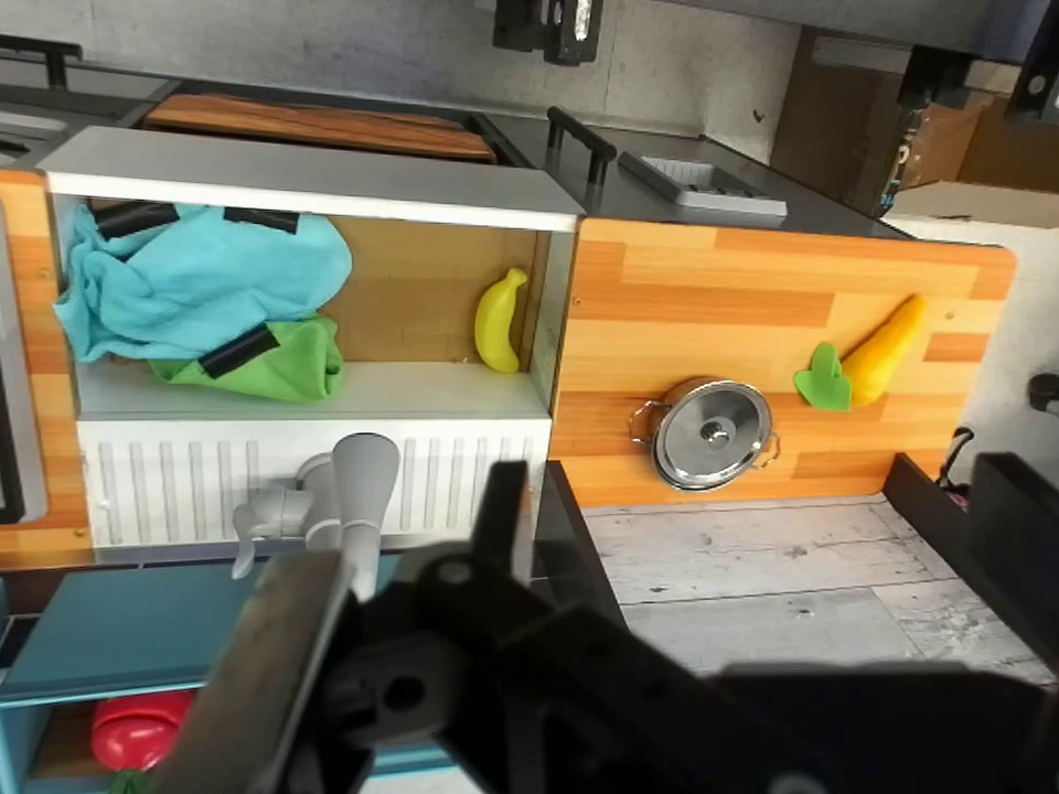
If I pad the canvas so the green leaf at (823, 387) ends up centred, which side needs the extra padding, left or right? right
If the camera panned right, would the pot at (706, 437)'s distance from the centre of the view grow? no
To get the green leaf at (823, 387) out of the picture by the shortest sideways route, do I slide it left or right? right
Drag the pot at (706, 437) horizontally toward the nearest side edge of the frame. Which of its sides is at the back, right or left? left
